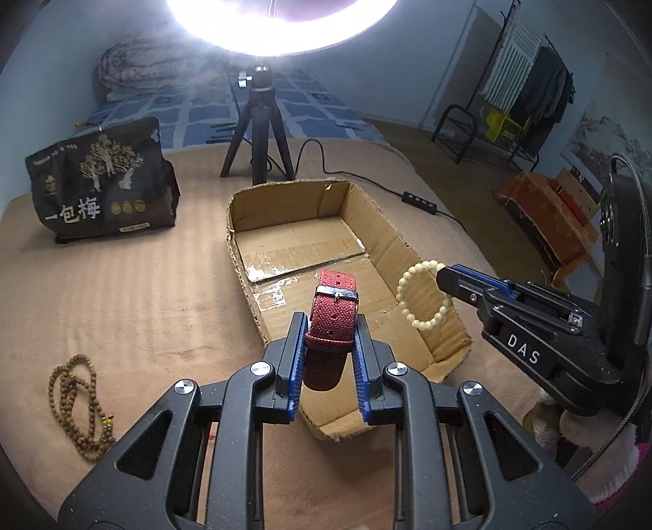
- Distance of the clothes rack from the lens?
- The depth is 147.7 centimeters.
